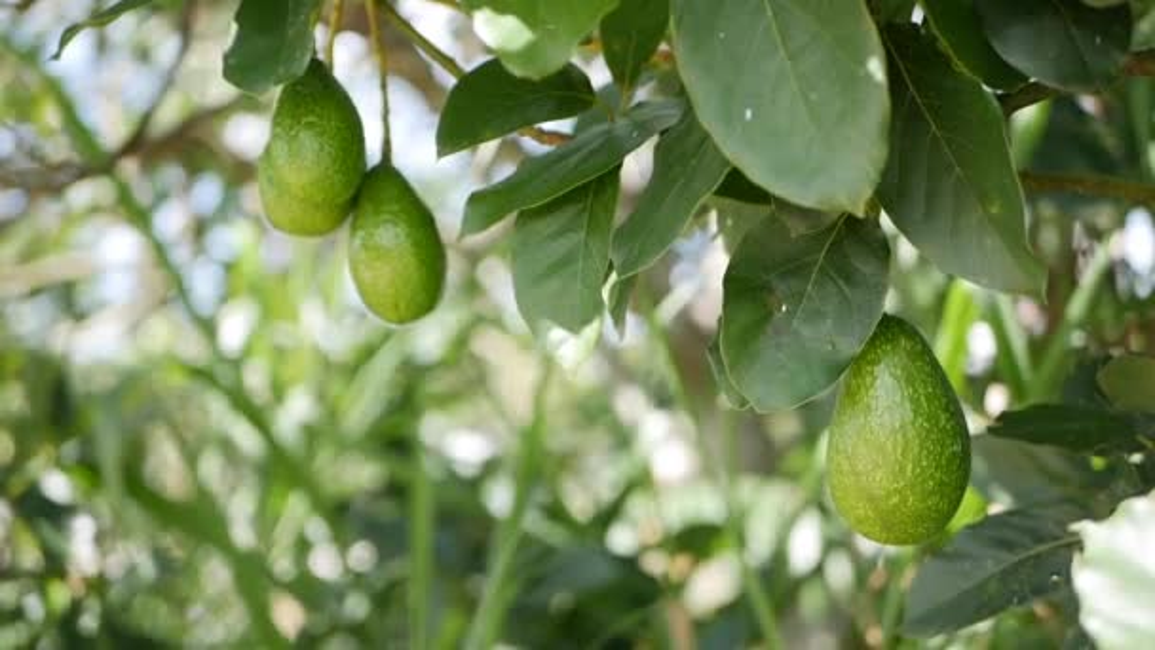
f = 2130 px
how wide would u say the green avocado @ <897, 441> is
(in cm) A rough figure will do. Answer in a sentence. The true width of the green avocado @ <897, 441> is 6 cm.
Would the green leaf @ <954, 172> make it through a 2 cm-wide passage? no
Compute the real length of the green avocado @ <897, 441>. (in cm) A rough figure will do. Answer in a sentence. The actual length of the green avocado @ <897, 441> is close to 10 cm.
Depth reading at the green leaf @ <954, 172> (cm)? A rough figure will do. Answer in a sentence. The distance between the lens and the green leaf @ <954, 172> is 95 cm.
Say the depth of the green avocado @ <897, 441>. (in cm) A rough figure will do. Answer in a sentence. The camera sees the green avocado @ <897, 441> at a depth of 97 cm.
